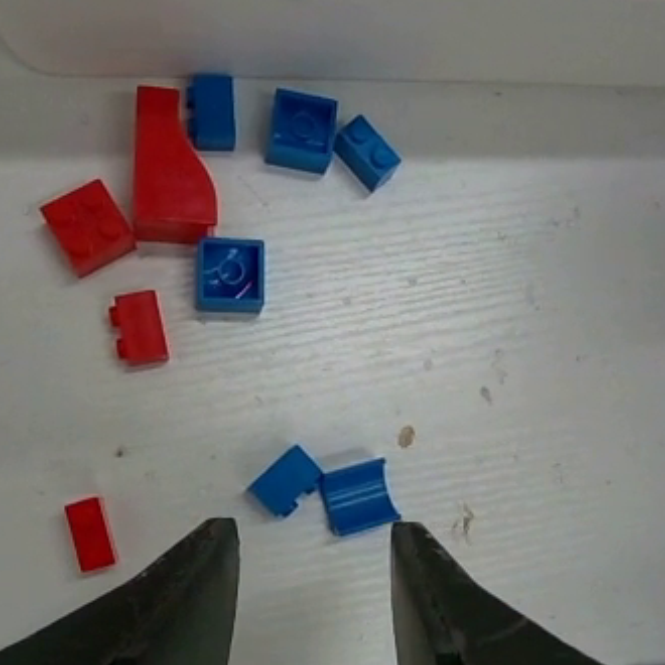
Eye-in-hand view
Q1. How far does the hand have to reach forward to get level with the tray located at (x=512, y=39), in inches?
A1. 4.4 in

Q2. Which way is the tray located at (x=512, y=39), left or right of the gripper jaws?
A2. right

